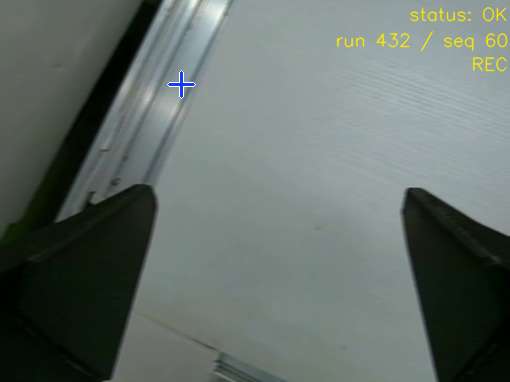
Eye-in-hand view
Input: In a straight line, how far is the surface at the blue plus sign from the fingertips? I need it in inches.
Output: 12.3
